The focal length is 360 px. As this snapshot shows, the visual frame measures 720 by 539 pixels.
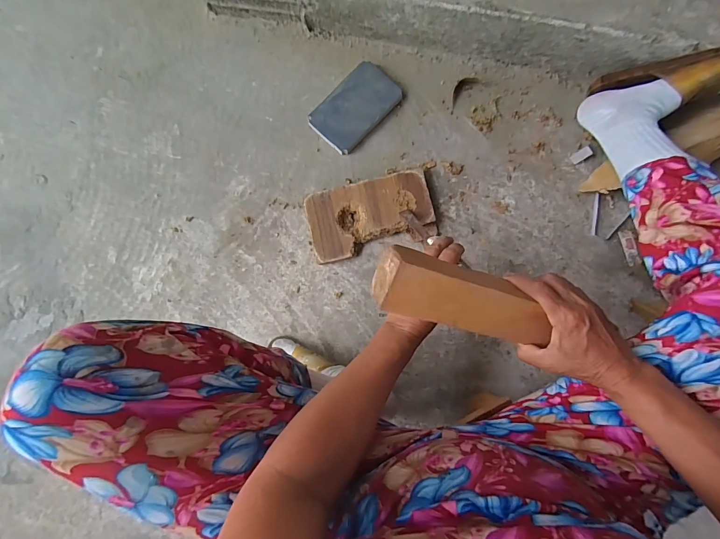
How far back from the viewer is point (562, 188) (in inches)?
25.07

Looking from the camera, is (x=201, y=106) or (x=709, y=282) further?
(x=201, y=106)

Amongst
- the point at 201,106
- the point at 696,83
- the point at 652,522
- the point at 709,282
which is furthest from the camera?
the point at 201,106

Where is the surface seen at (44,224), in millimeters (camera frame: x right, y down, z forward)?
(-570, -82, 650)

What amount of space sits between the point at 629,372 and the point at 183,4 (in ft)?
2.90

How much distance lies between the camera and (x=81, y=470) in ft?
0.88

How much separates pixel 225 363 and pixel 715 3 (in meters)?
0.80

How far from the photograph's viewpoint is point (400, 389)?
61.6 centimetres

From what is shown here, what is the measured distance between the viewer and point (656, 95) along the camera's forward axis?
54.4 cm

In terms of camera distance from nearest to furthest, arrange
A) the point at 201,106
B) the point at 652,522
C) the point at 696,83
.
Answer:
the point at 652,522, the point at 696,83, the point at 201,106

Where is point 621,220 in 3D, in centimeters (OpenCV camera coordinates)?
(44.9, -8.5, 61.8)

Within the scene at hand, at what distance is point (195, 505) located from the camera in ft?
0.95

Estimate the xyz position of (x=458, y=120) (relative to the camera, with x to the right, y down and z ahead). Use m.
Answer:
(0.176, -0.267, 0.645)

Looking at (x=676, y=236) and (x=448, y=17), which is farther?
(x=448, y=17)

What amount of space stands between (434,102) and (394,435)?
55.4cm

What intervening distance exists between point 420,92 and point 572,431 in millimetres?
572

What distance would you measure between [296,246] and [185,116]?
0.32 m

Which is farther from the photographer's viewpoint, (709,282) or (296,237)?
(296,237)

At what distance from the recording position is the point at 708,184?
0.43 m

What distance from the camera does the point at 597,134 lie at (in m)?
0.59

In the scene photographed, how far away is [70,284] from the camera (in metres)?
0.65

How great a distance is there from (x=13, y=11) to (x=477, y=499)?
1.06 metres

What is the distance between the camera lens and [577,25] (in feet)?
1.72
